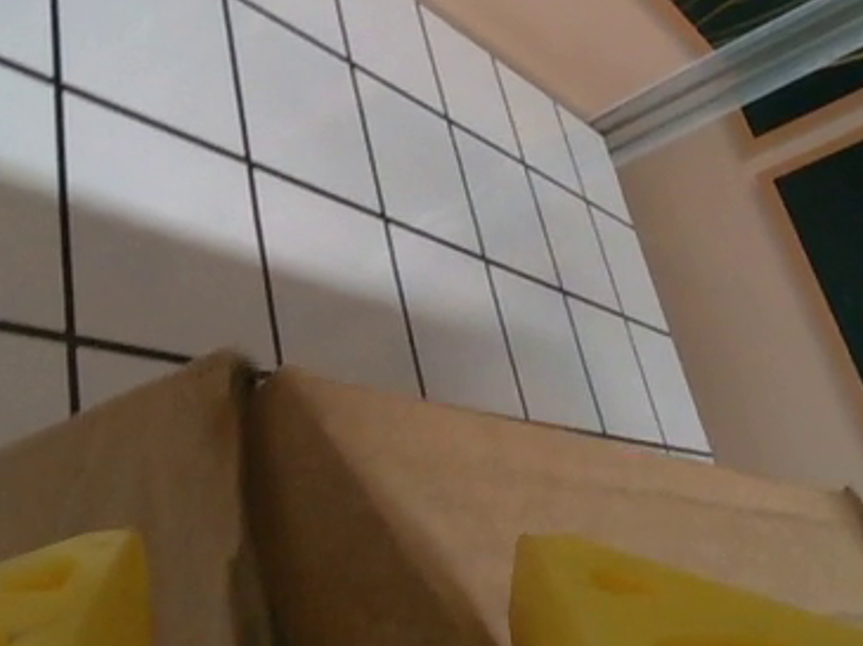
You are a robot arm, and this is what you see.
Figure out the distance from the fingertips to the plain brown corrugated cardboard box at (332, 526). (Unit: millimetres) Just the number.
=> 10
